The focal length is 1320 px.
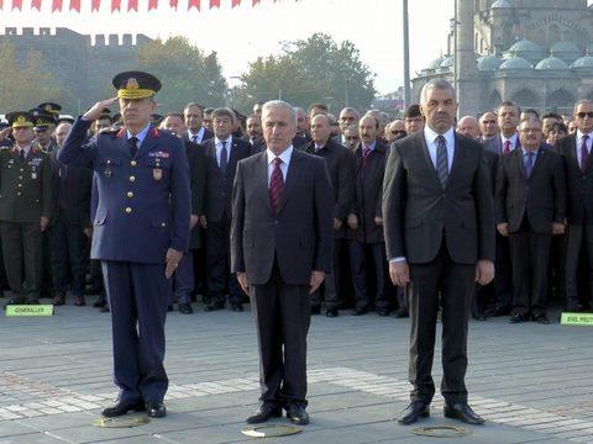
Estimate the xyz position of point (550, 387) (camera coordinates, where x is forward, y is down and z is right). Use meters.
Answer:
(9.33, 1.17, 1.79)

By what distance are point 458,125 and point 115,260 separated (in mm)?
6716

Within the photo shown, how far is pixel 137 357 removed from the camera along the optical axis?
8407 mm

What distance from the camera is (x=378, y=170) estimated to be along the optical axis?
14046mm

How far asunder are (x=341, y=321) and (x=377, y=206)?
1368 mm

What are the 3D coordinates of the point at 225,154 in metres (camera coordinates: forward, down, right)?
(14.52, -0.74, -0.78)

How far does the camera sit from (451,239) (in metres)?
8.12

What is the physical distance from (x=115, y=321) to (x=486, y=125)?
7176 mm

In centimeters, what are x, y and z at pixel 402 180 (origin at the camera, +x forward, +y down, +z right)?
(829, -26, 66)

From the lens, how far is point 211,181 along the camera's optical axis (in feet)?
47.1

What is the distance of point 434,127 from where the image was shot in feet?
26.9

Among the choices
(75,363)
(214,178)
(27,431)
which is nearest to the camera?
(27,431)

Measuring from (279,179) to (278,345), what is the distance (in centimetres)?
105

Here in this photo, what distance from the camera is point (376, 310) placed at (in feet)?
46.4

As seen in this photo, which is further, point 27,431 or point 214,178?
point 214,178

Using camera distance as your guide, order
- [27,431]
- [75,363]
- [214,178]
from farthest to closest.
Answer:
[214,178]
[75,363]
[27,431]

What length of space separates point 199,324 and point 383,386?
398cm

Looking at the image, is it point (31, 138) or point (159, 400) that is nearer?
point (159, 400)

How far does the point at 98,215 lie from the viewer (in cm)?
848

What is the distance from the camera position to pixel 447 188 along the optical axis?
321 inches

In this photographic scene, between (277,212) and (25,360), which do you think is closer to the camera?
(277,212)

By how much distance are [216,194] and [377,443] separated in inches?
282

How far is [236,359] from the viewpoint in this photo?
1065 centimetres
